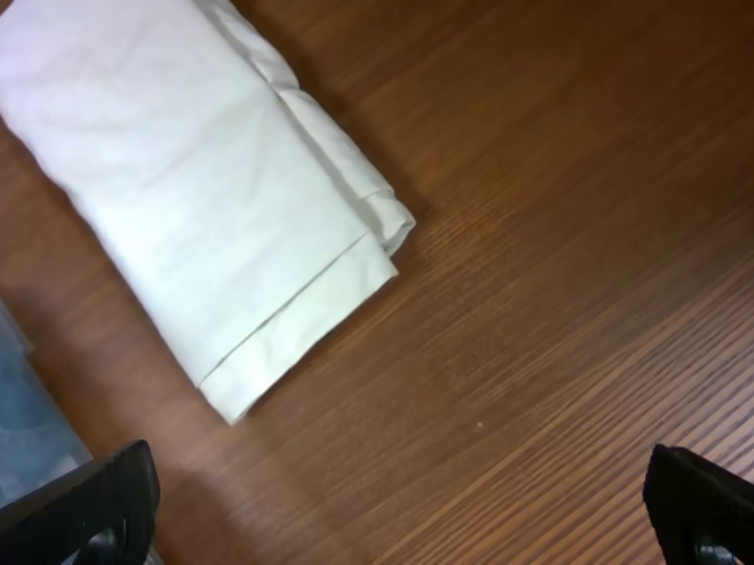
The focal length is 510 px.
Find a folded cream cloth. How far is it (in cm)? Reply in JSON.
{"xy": [192, 187], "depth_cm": 33.8}
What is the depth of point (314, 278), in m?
0.324
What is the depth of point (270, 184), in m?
0.332
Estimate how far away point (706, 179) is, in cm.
34.7
